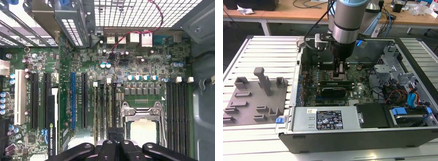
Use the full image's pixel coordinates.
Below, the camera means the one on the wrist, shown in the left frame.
**Question:** Can you tell how far point (x=128, y=39) is from the camera? Answer in centimeters.
**Answer:** 20.7cm

**Question:** How far is point (x=117, y=61) to the socket at (x=142, y=129)? Answer in centimeters.
**Answer:** 12.0cm

**Question:** I'm wondering how far point (x=90, y=94) is from point (x=128, y=39). Answer in centimeters.
**Answer:** 10.7cm

**Question:** dist point (x=89, y=109) to point (x=14, y=106)? Answer in centimeters.
**Answer:** 12.3cm

**Question:** What is the depth value of point (x=117, y=61)? Answer in centimeters.
**Answer:** 22.7cm

**Question:** Please report the distance between the lens and the socket at (x=142, y=129). Answer in centimeters.
**Answer:** 21.7cm

**Question:** If I'm looking through this camera, how far away is point (x=213, y=98)? Answer in centimeters.
**Answer:** 19.3cm

**Question:** Taking point (x=95, y=27) as the reference, how far behind it is point (x=89, y=109) in depth? Answer in centimeters.
**Answer:** 2.9cm

